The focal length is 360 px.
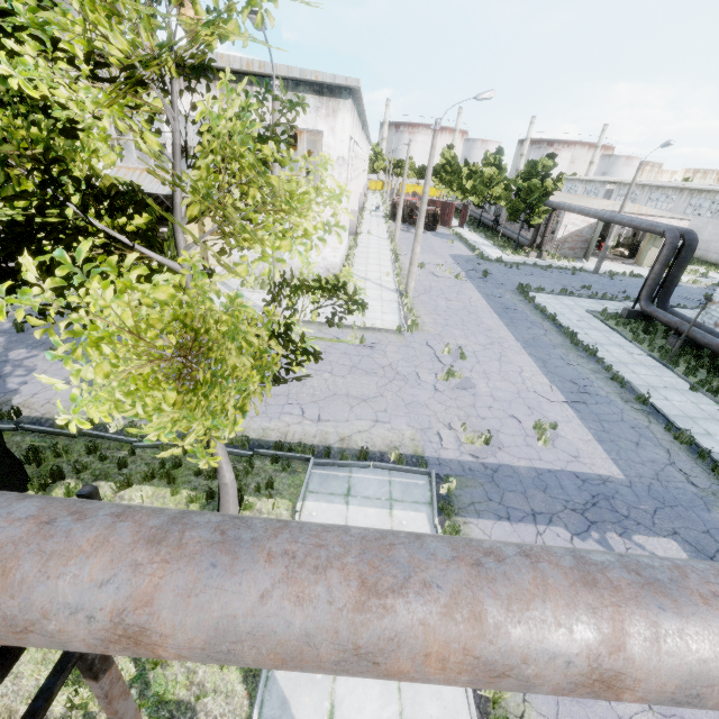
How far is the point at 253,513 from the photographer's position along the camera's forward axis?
778 centimetres

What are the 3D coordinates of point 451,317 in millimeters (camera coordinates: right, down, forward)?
(4931, -2269, 19359)

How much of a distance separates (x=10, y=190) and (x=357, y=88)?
59.6 feet

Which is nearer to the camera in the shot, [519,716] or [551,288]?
[519,716]

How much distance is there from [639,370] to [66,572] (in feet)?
65.3

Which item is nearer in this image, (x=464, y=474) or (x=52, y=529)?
(x=52, y=529)

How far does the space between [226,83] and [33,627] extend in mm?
4571

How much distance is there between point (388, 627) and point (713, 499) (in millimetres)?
12582

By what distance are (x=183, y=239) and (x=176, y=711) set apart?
21.4 feet

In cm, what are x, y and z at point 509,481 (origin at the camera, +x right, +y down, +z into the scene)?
(390, 317, 935)

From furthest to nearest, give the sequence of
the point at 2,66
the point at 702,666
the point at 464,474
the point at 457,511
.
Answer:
the point at 464,474
the point at 457,511
the point at 2,66
the point at 702,666

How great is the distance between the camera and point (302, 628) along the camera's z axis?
140cm

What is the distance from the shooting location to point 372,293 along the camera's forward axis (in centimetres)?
2152

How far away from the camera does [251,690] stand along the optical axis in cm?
525

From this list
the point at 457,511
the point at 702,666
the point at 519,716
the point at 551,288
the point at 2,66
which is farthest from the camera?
the point at 551,288

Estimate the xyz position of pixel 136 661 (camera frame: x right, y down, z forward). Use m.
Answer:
(-3.35, 4.54, 5.41)

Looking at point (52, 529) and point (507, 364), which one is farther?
point (507, 364)

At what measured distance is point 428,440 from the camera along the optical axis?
34.2 ft

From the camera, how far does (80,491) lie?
6.52ft

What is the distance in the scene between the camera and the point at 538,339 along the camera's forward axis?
58.5ft

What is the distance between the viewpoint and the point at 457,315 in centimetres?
1977

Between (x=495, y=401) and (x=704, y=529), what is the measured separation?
19.4ft

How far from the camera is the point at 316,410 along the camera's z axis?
11078 millimetres
